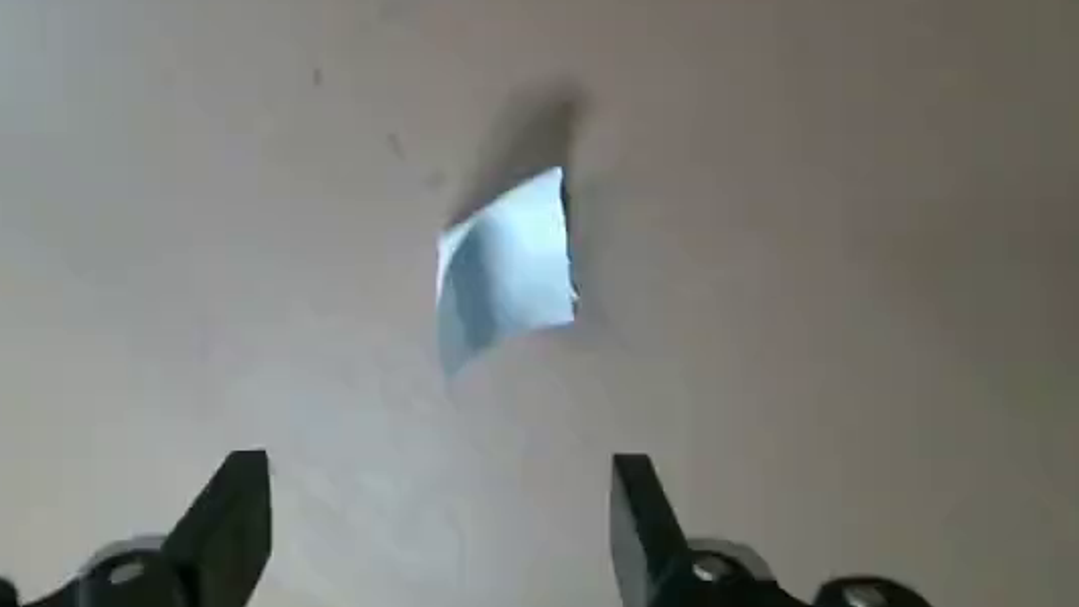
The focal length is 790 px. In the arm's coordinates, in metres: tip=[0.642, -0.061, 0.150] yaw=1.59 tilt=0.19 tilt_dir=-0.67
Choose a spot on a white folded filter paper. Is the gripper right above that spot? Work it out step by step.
White folded filter paper: at (508, 266)
Going straight down, the gripper lands at: (510, 253)
Error right in the picture ≈ -0.001 m
Error up in the picture ≈ -0.005 m
Picture right, in the arm's axes = (cos(yaw), sin(yaw)) = (cos(1.59), sin(1.59)) = (-0.019, 1.000)
Picture up, in the arm's axes = (-sin(yaw), cos(yaw)) = (-1.000, -0.019)
Move = error right × picture right + error up × picture up = -0.001 × (-0.019, 1.000) + (-0.005) × (-1.000, -0.019) = (0.005, -0.001) m
Target = tip + move = (0.642, -0.061) + (0.005, -0.001) = (0.647, -0.062) m
Distance to move = √(0.005² + (-0.001)²) = 0.005 m
Lined up (within 0.02 m)? 0.005 < 0.02, so yes
